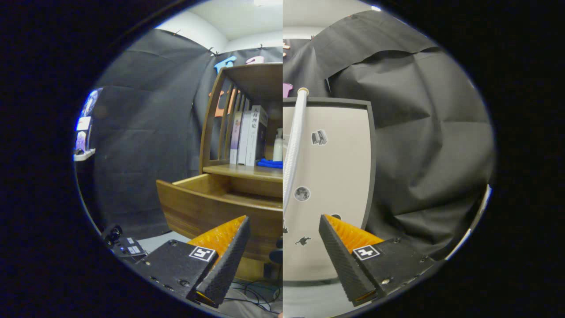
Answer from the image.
Say how far the wooden cabinet near column 229, row 208 is from the spot at column 219, row 229.
=> I'd say 2.7 in.
From where this photo was taken, how far away is the wooden cabinet near column 229, row 208?
=> Roughly 6.3 in.
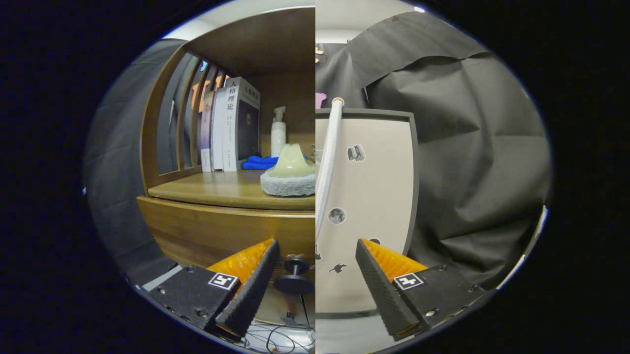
Say how far the counter near column 221, row 189 is from the folded blue cloth near column 258, row 162.
=> I'd say 7.2 in.
From where this photo was taken, how far away is the counter near column 221, row 189?
=> Roughly 6.8 in.
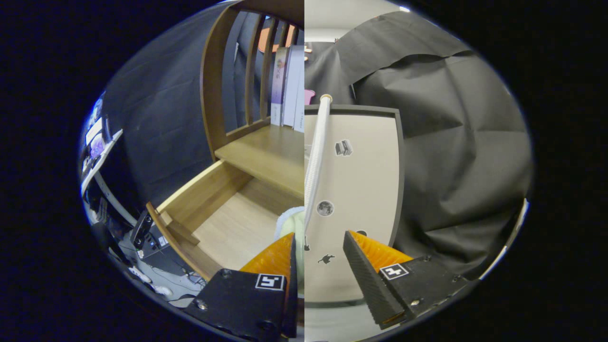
Say how far the open light wooden drawer near column 223, row 214 is from the spot at column 283, row 204.
=> I'd say 5.3 in.
From where this photo was taken, how far away is the spot at column 247, row 235?
=> Roughly 9.8 in.
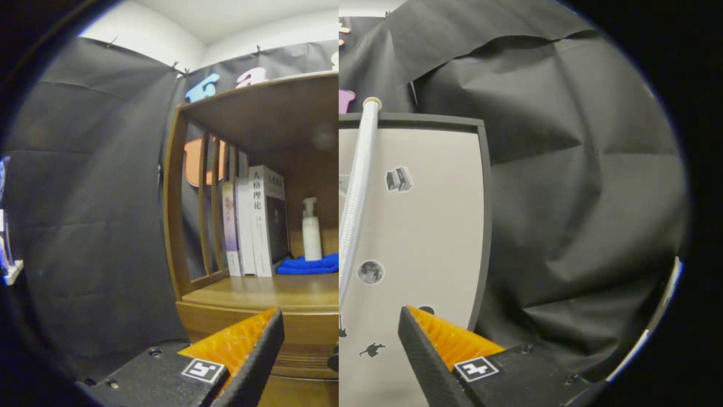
Say how far the spot at column 179, row 145 is from the drawer near column 302, row 328.
=> I'd say 15.8 in.
From where this photo was taken, how far away is the spot at column 150, row 158?
=> Roughly 32.4 in.
